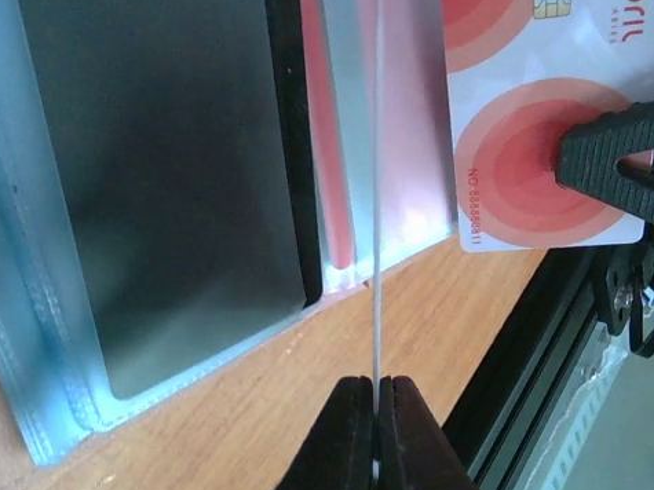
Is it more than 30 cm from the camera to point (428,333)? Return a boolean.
false
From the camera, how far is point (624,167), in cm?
Maybe 13.9 cm.
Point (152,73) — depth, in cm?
Looks like 9.5 cm.
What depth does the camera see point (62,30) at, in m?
0.084 m from the camera.
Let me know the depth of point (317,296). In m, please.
Its depth is about 0.137 m.
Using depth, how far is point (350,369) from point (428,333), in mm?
About 41 mm apart.
